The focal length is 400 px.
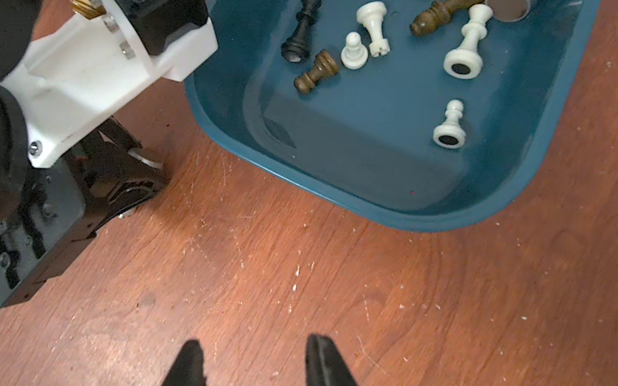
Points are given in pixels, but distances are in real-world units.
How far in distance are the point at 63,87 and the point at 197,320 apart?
147 mm

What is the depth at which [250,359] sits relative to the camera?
23.0 centimetres

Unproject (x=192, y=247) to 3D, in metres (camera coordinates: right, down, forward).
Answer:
(-0.072, 0.030, 0.245)

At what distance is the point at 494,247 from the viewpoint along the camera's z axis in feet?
0.726

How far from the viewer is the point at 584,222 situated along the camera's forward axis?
8.58 inches

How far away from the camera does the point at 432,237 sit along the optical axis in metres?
0.226

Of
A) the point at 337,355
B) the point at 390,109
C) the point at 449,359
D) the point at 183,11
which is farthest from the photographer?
the point at 390,109

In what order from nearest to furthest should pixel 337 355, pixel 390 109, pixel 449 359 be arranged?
pixel 337 355, pixel 449 359, pixel 390 109

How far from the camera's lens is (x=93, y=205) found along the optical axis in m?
0.165

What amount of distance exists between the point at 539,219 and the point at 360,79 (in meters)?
0.115

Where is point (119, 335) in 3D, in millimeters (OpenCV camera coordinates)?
(-115, 79, 244)

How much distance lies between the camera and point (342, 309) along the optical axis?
22.7 centimetres

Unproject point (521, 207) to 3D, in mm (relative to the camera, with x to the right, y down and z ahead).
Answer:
(107, 5, 223)

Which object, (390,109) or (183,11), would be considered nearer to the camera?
(183,11)

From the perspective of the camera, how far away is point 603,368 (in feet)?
0.683

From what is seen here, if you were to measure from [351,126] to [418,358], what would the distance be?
0.117 metres

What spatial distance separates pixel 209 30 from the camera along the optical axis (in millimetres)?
159

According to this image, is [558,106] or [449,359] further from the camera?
[449,359]

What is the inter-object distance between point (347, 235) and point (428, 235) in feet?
0.137

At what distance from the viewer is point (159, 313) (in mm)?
242

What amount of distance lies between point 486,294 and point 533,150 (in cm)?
8.4

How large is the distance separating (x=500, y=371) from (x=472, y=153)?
0.324 ft

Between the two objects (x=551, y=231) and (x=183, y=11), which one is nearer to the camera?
(x=183, y=11)
